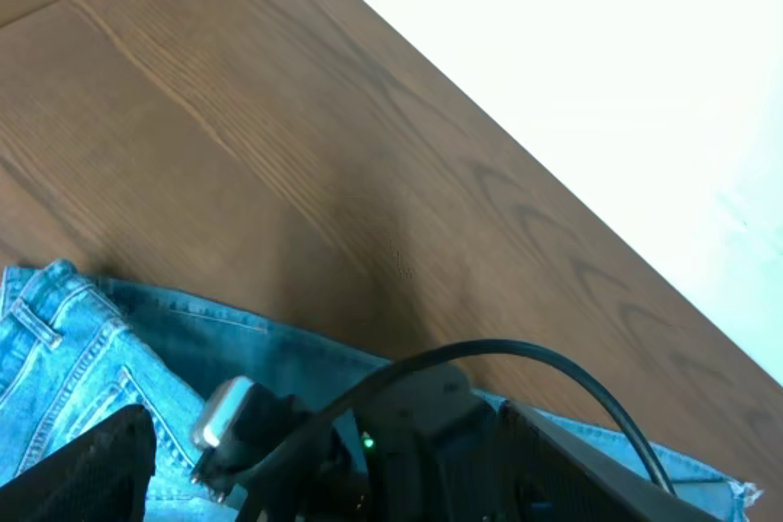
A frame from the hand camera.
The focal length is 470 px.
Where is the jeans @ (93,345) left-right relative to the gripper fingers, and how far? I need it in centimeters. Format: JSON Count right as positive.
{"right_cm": -18.7}

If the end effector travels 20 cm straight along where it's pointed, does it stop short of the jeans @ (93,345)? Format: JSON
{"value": true}

